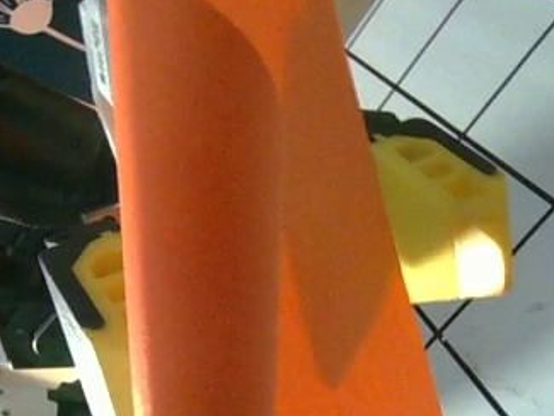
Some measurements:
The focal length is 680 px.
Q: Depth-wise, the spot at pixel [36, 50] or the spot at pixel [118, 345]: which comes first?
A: Between the spot at pixel [36, 50] and the spot at pixel [118, 345], the one more in the foreground is the spot at pixel [118, 345].
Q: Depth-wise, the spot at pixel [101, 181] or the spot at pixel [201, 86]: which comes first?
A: Between the spot at pixel [101, 181] and the spot at pixel [201, 86], the one more in the foreground is the spot at pixel [201, 86].
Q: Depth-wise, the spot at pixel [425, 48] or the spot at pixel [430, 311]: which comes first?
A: Between the spot at pixel [425, 48] and the spot at pixel [430, 311], the one more in the foreground is the spot at pixel [430, 311].
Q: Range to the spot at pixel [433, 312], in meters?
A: The spot at pixel [433, 312] appears at a camera distance of 0.438 meters.
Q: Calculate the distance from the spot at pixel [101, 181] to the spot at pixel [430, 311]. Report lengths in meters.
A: The distance separating the spot at pixel [101, 181] and the spot at pixel [430, 311] is roughly 0.246 meters.
